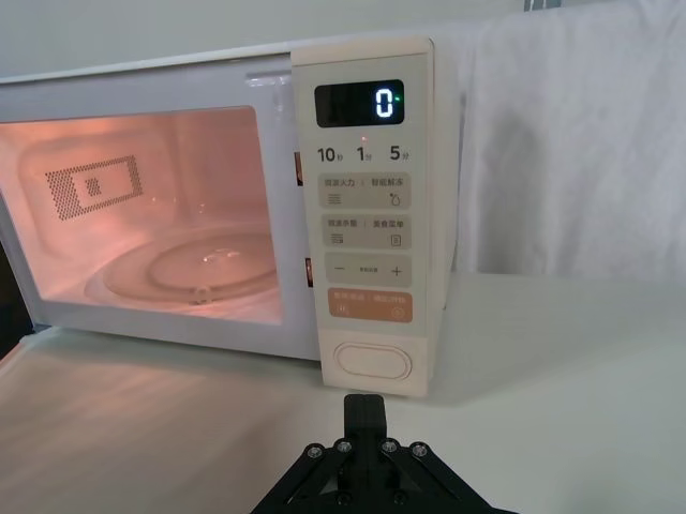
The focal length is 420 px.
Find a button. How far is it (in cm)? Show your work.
Position in the image: (372, 361)
Endpoints: (335, 356), (412, 365)
Size in the image = sqrt((412 - 335)^2 + (365 - 356)^2) = 78 px
Actual size ≈ 5.7 cm
Distance = focal length * actual size / size in the image = 420 * 5.7 / 78 = 30.7 cm
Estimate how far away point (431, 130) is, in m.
0.240
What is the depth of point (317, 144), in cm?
25.8
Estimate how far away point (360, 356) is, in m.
0.309
